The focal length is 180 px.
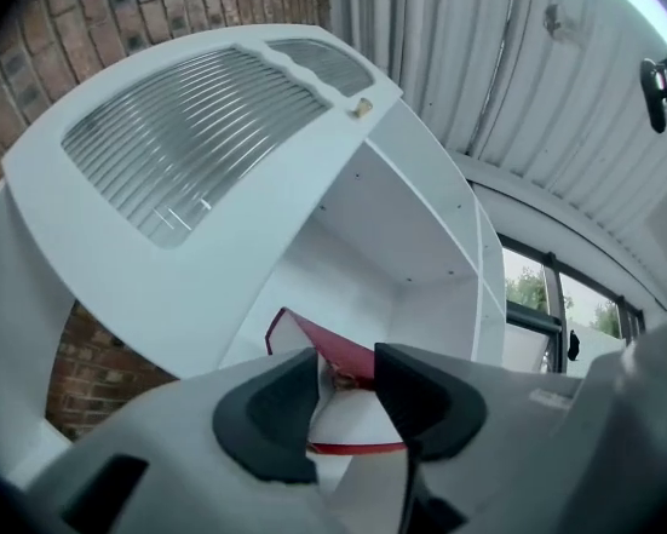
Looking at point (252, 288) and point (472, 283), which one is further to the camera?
point (472, 283)

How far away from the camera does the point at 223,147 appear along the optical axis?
12.0cm

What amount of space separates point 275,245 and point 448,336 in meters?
0.409

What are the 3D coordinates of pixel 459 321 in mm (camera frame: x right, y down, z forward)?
(276, 123, 348)

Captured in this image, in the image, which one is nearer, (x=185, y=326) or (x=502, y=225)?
(x=185, y=326)

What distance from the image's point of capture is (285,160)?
13.7 centimetres

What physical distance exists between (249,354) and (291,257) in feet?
0.718

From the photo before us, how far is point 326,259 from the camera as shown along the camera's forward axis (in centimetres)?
44.3

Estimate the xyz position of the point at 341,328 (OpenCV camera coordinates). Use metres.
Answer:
(0.020, 0.150, 0.432)

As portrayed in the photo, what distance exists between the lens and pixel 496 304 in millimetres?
421

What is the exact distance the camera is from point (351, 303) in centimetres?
45.8

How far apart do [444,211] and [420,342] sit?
45.9 cm

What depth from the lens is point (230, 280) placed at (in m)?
0.105

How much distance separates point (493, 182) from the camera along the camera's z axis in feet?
3.398

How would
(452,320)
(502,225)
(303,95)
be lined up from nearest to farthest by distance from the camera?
1. (303,95)
2. (452,320)
3. (502,225)

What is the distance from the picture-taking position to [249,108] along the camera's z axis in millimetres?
140

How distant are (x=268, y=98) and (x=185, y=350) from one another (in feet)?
0.803
